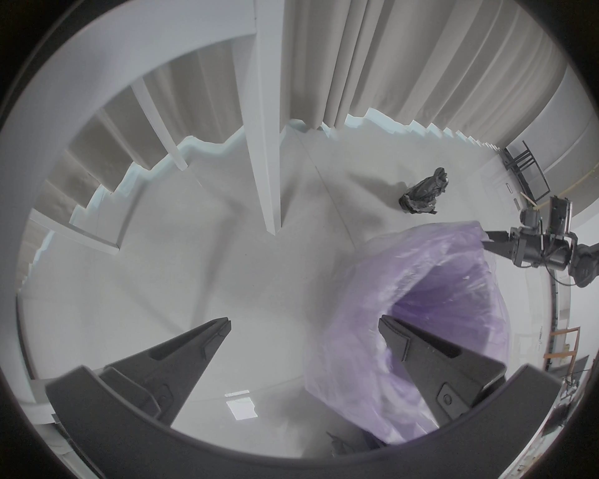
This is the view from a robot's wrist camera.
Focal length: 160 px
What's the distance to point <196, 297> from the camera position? Around 31.9 cm
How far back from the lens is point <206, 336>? Around 6.9 cm
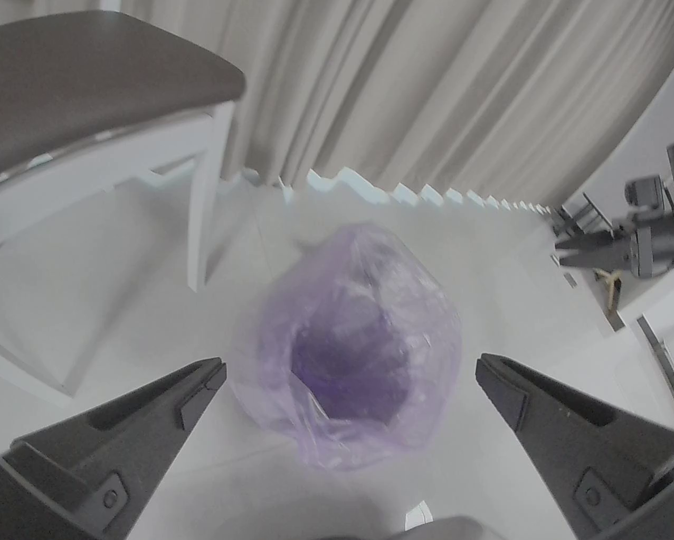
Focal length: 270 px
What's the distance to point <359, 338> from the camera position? Around 41.5 cm
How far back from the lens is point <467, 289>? Around 94.0 cm
